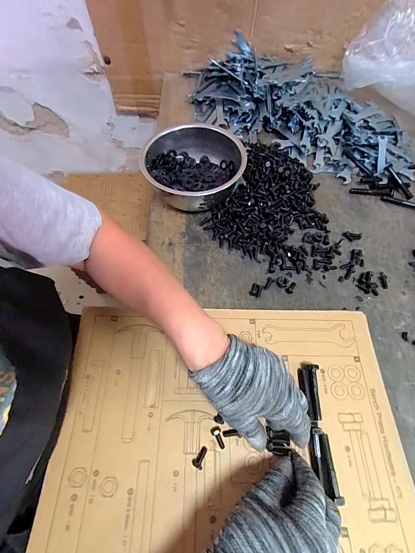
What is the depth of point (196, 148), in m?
0.413
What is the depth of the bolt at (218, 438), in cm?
28.3
